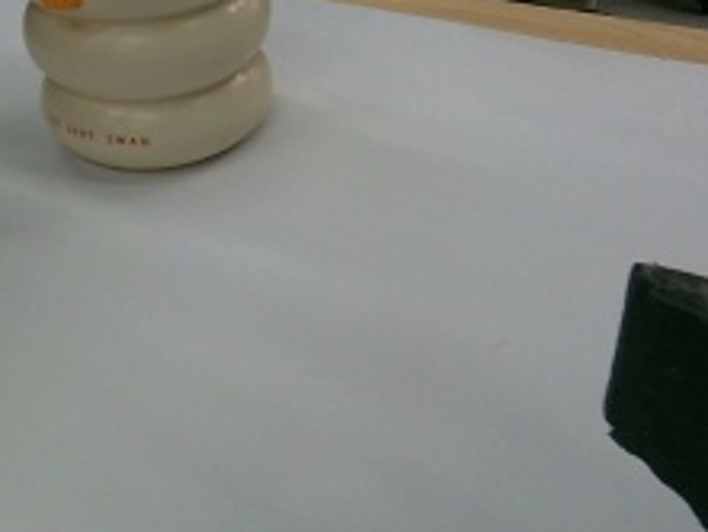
For this image, is the camera closer to point (267,152) or not, when compared with the cup at pixel (142,20)?
(A) No
(B) Yes
A
Find the distance between point (171,20) and the camera.
(A) 0.068 metres
(B) 0.244 metres
(C) 0.129 metres
B
I want to know how far point (437,360) is from the camera.
(A) 0.216 metres
(B) 0.103 metres
(C) 0.023 metres
(D) 0.049 metres
A
What's the depth of point (267,507) in this frame?
(A) 0.087 metres
(B) 0.175 metres
B
Is point (645,251) set back farther from the camera than point (482,389)?
(A) Yes
(B) No
A
Tell me how far into the scene point (498,431) sits, measured from the camera.
(A) 0.324 metres
(B) 0.198 metres
B
The cup at pixel (142,20) to point (437,360), how far?
(A) 0.155 metres
(B) 0.076 metres
A
